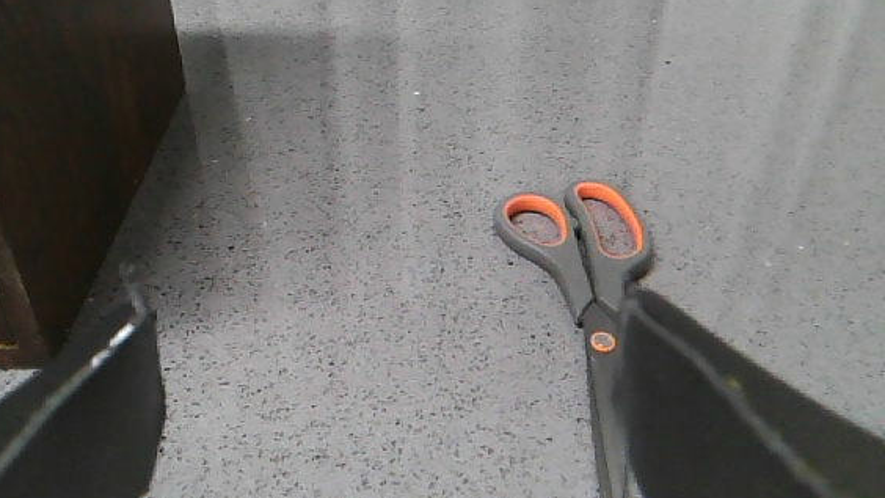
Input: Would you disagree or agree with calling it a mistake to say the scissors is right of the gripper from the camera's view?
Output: Disagree.
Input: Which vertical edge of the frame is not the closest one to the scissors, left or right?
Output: Left.
